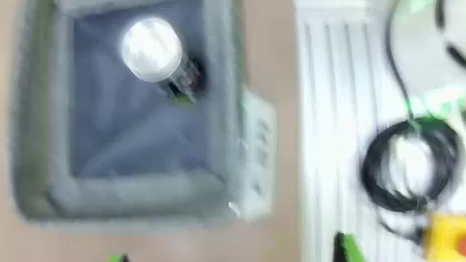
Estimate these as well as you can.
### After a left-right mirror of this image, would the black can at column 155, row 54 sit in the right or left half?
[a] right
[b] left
[a] right

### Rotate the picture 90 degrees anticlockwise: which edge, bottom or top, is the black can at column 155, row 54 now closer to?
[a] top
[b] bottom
[b] bottom

